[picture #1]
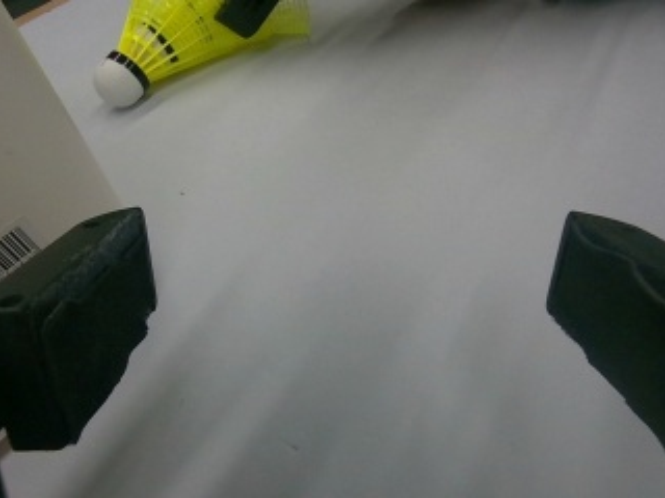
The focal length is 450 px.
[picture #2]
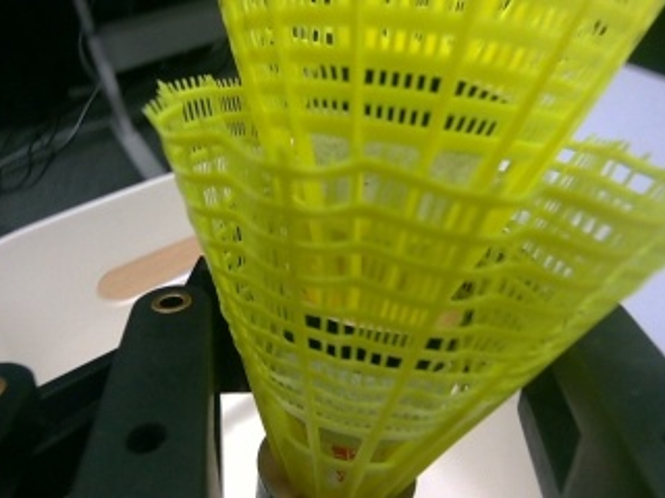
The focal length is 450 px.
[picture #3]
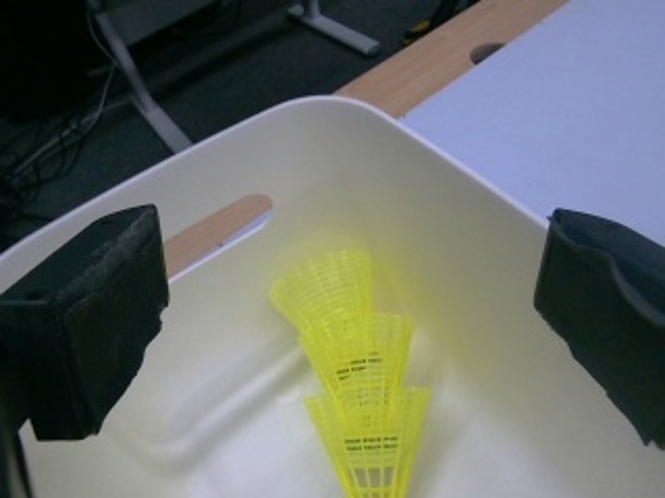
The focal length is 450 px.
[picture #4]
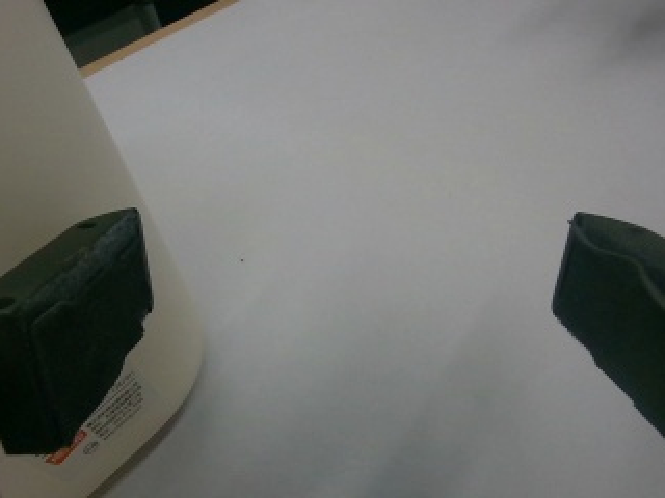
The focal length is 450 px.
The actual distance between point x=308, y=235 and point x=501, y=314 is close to 87 mm.
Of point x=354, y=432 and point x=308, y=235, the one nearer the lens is point x=354, y=432.
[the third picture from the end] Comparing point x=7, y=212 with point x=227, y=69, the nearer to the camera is point x=7, y=212.
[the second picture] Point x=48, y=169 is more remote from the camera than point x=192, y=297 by 1424 mm.
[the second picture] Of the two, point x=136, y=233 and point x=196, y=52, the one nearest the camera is point x=136, y=233.
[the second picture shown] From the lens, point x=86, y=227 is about 190 mm away.
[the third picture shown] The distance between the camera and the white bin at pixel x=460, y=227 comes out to 181 mm.
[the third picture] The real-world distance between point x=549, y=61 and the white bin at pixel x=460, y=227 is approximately 342 mm.
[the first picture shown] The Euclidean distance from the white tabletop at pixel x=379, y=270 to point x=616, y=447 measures 82 mm.
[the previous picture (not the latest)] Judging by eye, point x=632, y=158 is 347 mm from the camera.
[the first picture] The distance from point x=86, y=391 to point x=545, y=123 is 202 mm.
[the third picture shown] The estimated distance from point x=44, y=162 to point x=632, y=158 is 1722 mm.
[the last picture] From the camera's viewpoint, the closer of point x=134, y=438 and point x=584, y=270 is point x=584, y=270.
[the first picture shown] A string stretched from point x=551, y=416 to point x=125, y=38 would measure 274 mm.
